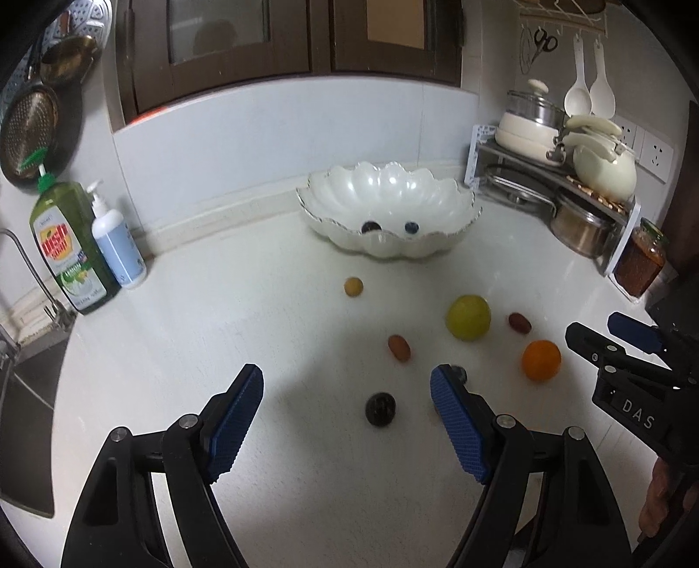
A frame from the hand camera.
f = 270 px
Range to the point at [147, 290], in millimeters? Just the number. 334
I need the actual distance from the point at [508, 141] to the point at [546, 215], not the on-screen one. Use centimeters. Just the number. 21.7
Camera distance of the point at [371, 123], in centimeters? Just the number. 43.8
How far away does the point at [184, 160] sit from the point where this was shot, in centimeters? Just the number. 34.1
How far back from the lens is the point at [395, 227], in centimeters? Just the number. 41.3
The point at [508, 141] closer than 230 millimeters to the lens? no
